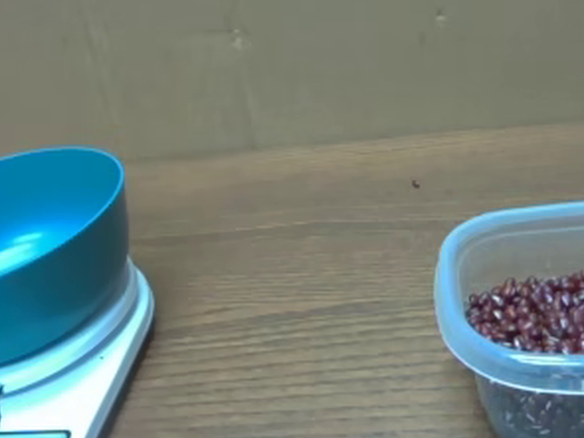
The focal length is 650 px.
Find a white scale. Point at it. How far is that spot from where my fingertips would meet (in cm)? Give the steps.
Where the fingertips would meet: at (308, 397), depth ≈ 9.5 cm
White scale: at (62, 383), depth ≈ 34.7 cm
Ahead = object depth − fingertip depth = 34.7 − 9.5 = 25.2 cm
Right of the fingertips ≈ -13.4 cm
Down from the fingertips ≈ 8.5 cm
Straight-line distance = √(ahead² + right² + down²) = √(25.2² + (-13.4)² + 8.5²) = 29.8 cm
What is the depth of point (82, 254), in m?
0.335
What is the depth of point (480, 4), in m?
0.571
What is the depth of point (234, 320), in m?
0.413
